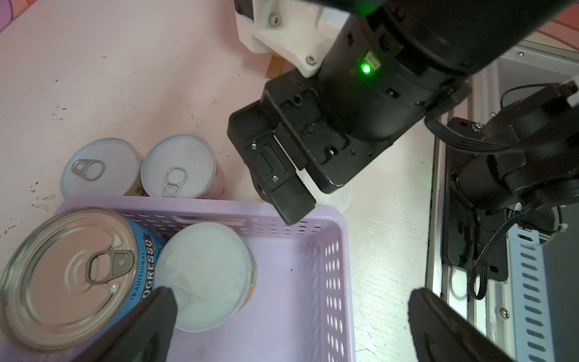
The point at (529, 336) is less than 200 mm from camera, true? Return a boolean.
false
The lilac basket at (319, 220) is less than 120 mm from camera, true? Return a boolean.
false
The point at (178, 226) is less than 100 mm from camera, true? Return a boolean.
false
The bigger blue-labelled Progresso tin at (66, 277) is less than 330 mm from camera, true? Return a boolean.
true
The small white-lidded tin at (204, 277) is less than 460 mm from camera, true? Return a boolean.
true
